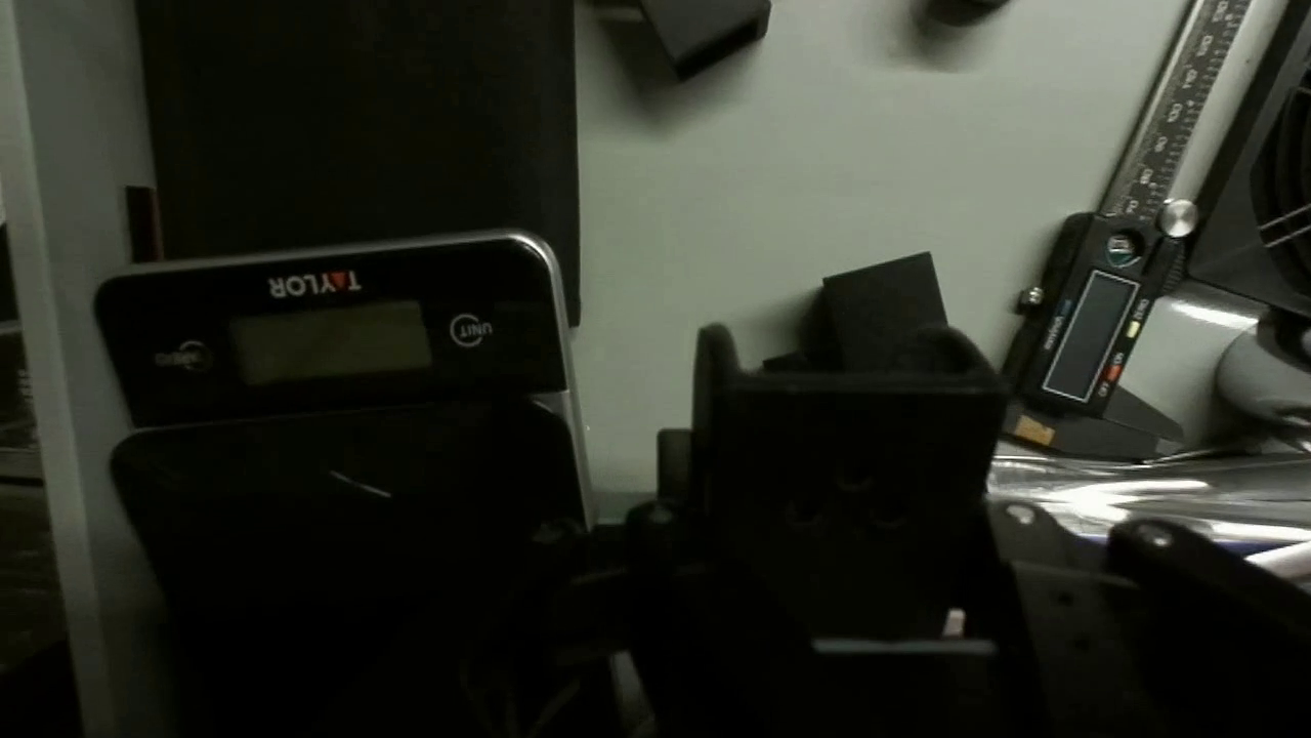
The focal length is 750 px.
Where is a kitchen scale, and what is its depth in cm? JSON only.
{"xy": [348, 469], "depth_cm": 24.2}
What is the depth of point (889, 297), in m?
0.221
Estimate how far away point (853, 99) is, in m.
0.242
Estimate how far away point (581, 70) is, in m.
0.246
